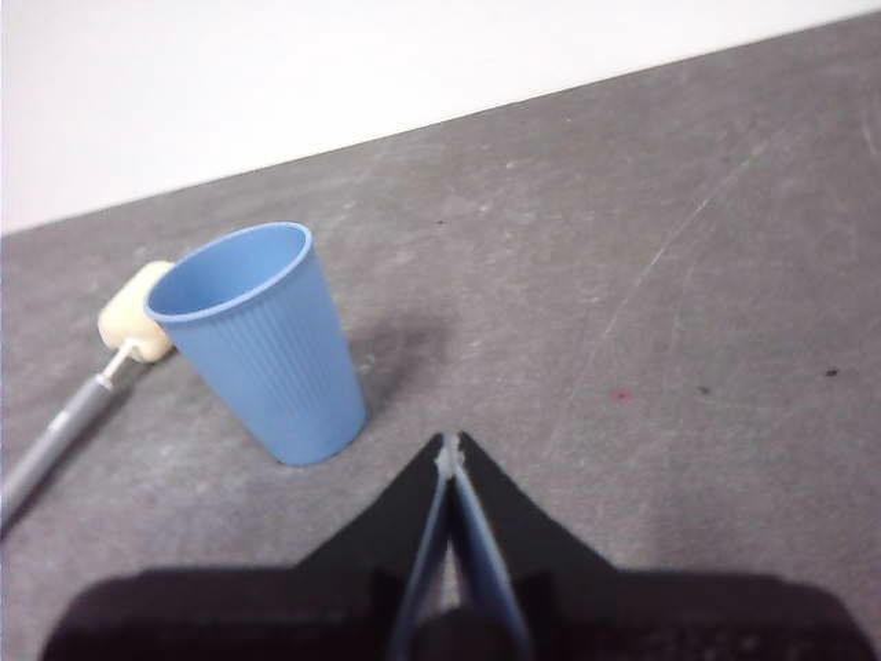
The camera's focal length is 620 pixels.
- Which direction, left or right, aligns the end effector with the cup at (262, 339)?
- Left
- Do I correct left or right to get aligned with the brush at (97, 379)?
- Left
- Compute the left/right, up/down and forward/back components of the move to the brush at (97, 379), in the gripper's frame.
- 239 mm to the left, then 112 mm down, then 266 mm forward
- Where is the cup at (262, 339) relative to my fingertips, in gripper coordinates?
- 82 mm to the left, then 30 mm down, then 136 mm forward
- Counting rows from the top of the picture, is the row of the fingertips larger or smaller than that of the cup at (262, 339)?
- Larger
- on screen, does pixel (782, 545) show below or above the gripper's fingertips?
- Below
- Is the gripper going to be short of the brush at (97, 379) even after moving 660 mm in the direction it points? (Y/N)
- N
